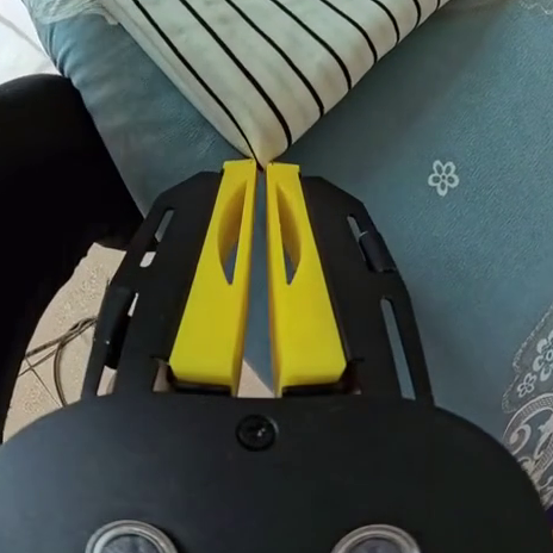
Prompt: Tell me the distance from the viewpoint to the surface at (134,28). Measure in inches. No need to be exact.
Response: 7 inches.

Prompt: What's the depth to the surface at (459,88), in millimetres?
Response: 196 millimetres.

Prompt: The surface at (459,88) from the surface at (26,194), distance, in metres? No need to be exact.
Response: 0.33 metres.

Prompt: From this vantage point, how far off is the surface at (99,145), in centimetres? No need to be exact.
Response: 22 centimetres.

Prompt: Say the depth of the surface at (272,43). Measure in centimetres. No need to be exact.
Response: 16 centimetres.

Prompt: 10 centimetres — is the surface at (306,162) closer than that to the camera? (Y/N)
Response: N.

